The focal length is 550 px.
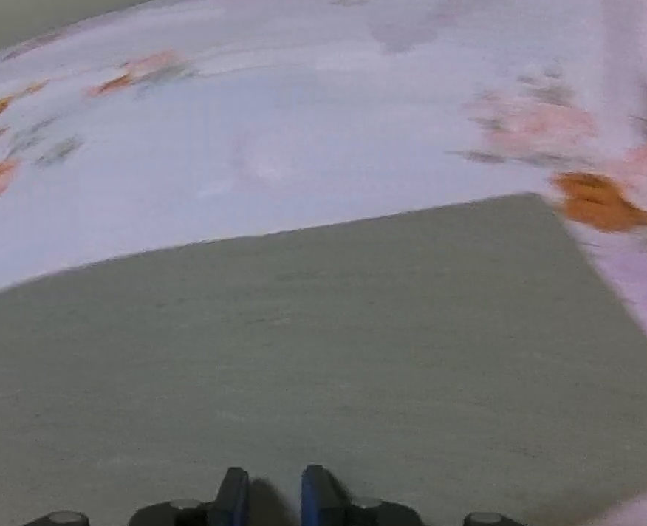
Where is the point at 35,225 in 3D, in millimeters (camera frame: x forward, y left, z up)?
(316, 181, 29)

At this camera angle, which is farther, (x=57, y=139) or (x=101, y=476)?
(x=57, y=139)

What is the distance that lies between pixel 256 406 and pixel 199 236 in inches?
4.94

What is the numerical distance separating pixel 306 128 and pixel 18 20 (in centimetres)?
172.3

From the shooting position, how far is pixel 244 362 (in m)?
0.20

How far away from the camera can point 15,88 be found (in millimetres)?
641

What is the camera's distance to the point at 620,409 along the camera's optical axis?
17.2 centimetres

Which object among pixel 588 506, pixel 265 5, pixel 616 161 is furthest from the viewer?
pixel 265 5

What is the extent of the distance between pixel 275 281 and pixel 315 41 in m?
0.36

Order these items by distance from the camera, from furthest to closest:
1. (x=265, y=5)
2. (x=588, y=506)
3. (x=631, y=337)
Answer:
(x=265, y=5), (x=631, y=337), (x=588, y=506)

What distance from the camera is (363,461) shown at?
16.1cm

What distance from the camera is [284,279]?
0.23 meters

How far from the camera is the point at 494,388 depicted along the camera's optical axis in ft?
0.60

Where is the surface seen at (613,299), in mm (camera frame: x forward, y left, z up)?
(214, -125, -11)

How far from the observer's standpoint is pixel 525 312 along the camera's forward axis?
0.21 m

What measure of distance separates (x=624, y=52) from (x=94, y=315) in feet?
1.19

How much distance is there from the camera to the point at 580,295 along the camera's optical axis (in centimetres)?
21.8

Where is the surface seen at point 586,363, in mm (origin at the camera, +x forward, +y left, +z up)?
(189, -99, -34)

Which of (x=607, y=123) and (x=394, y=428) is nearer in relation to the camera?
(x=394, y=428)

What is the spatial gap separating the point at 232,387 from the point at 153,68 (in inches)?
17.87

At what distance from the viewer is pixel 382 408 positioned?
177 mm

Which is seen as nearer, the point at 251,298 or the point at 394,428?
the point at 394,428
